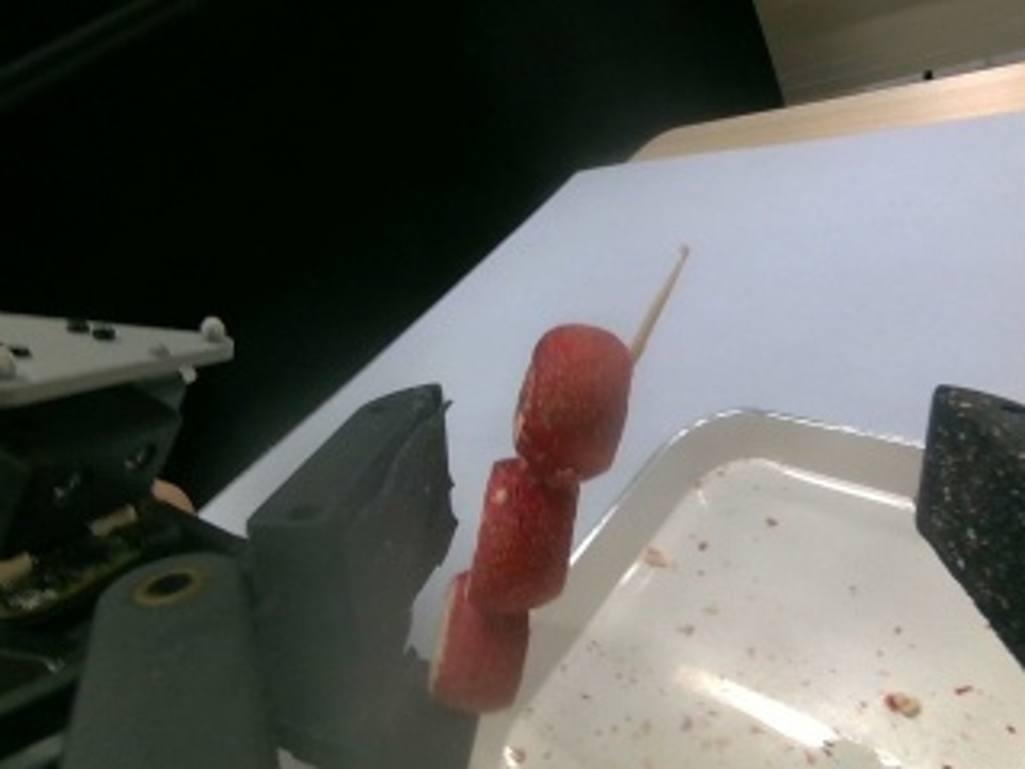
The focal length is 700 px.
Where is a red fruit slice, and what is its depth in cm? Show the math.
Position in the image: (523, 536)
Edges: (512, 611), (535, 475)
Span in pixels = sqrt((535 - 512)^2 + (611 - 475)^2) = 138 px
True span ≈ 2.5 cm
Depth = focal length * true span / span in pixels = 700 * 2.5 / 138 = 12.7 cm
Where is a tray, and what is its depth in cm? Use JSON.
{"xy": [760, 636], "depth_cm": 19.3}
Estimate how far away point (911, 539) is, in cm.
19.3
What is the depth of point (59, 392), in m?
0.140
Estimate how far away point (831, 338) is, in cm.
27.9
